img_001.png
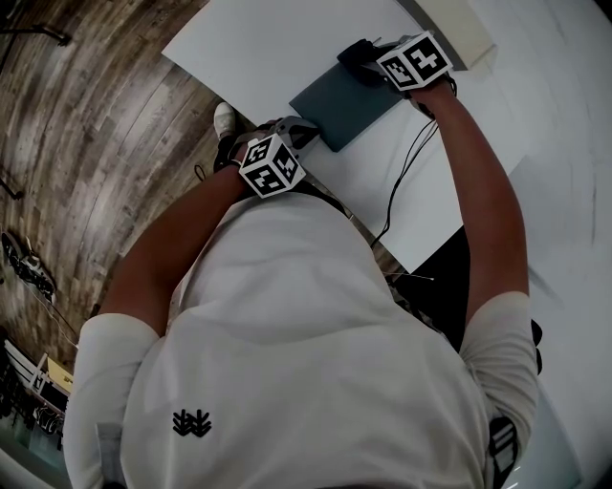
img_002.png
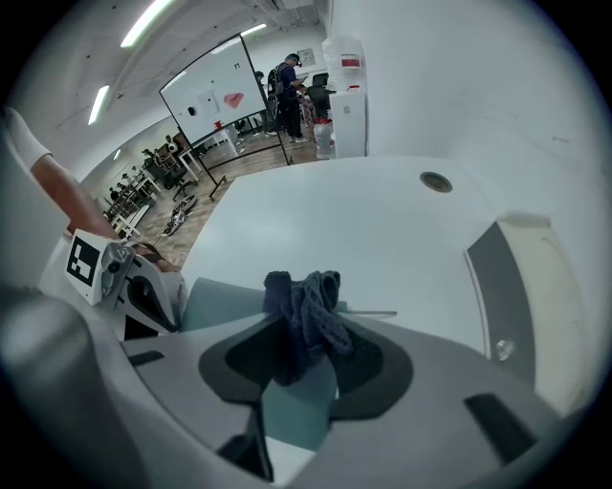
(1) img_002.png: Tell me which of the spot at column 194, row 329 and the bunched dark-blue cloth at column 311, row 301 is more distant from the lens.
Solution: spot at column 194, row 329
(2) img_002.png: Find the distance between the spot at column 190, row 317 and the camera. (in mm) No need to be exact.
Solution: 157
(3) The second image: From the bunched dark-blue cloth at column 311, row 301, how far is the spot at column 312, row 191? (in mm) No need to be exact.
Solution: 214
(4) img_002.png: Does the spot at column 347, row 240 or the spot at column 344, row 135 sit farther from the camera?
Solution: spot at column 344, row 135
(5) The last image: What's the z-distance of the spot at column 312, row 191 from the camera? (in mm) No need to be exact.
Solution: 261
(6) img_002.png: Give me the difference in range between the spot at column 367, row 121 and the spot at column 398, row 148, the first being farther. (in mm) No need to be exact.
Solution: 408
